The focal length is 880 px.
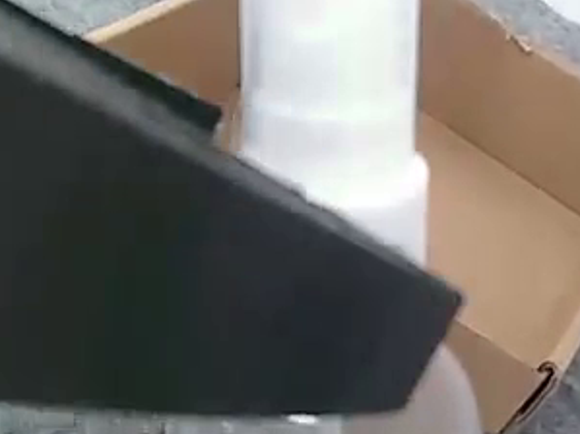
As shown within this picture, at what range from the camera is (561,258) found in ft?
1.01

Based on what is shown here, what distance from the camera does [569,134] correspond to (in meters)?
0.32

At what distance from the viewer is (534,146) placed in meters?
0.33

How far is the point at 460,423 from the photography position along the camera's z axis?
123 millimetres

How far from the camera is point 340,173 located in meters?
0.09

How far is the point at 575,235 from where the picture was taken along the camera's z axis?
318 millimetres

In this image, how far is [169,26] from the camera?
27.2cm
